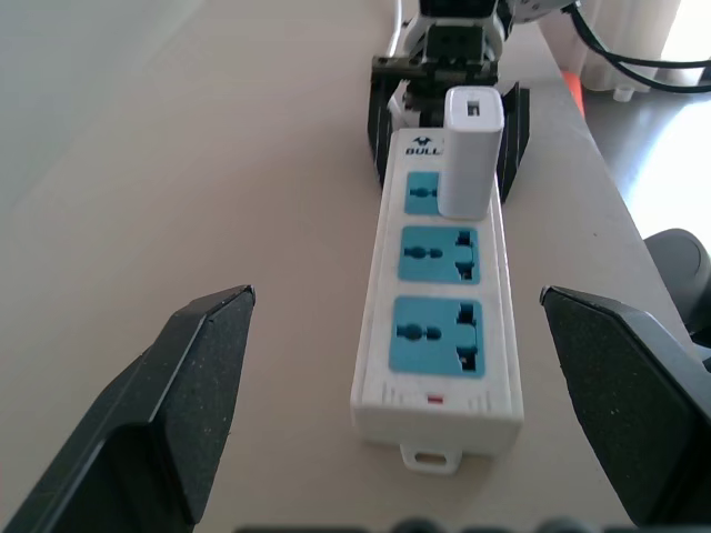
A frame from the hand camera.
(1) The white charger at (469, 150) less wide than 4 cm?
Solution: Yes.
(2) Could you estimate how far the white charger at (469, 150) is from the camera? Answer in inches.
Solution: About 6.5 in.
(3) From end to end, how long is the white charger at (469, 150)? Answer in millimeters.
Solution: About 52 mm.
